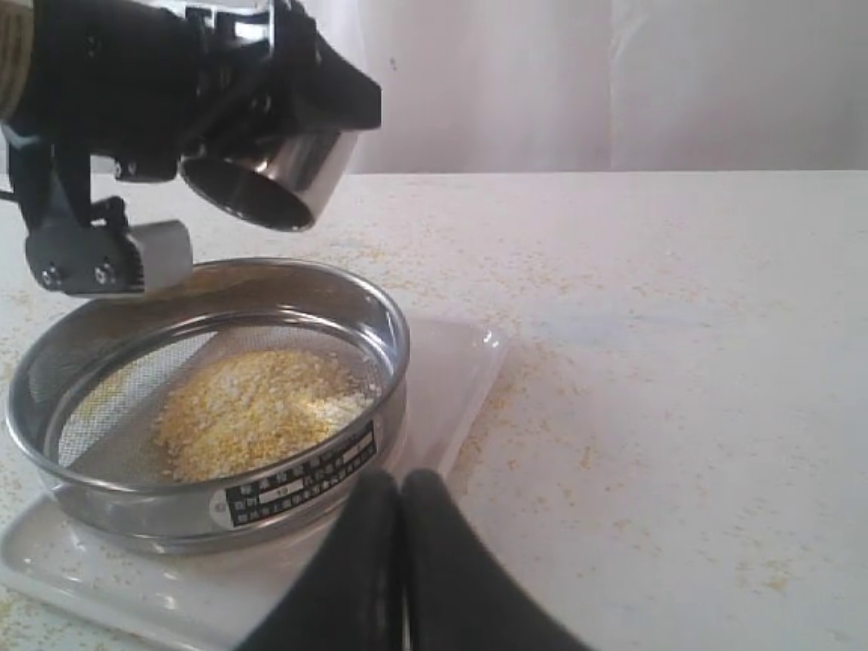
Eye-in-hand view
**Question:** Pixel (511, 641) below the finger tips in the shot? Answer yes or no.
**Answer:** Yes.

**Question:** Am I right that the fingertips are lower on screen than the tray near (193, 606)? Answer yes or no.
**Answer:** No.

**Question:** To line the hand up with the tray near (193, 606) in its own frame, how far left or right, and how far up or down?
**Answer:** Left by 8.1 centimetres / down by 14.8 centimetres.

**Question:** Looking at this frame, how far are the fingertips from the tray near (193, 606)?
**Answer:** 23.2 centimetres.

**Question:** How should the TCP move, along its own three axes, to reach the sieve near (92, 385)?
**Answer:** Left by 16.8 centimetres / down by 10.8 centimetres / forward by 29.8 centimetres.

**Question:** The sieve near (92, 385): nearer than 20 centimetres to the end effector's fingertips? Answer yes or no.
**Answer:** No.

